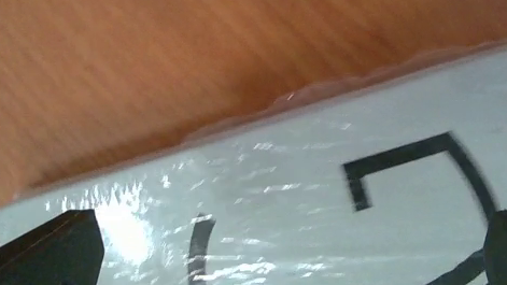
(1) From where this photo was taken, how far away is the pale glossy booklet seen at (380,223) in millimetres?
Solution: Its depth is about 135 mm.
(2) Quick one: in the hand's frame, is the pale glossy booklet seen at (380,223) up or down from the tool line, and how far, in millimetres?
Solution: The TCP, moving up or down in the tool frame to center on the pale glossy booklet seen at (380,223), needs to go 26 mm down.
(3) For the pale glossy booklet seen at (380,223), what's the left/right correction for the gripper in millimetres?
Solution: 28 mm to the right to line up with the pale glossy booklet seen at (380,223).
